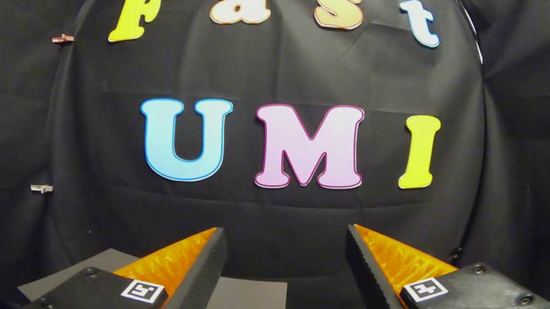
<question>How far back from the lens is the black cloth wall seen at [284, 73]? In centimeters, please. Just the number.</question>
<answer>79.0</answer>
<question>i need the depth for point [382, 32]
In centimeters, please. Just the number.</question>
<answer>78.9</answer>
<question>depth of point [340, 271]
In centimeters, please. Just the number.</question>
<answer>82.0</answer>
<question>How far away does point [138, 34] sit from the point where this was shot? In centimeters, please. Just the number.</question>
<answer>75.8</answer>
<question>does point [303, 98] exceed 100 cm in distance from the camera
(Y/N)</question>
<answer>N.</answer>
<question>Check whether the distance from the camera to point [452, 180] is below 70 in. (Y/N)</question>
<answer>Y.</answer>
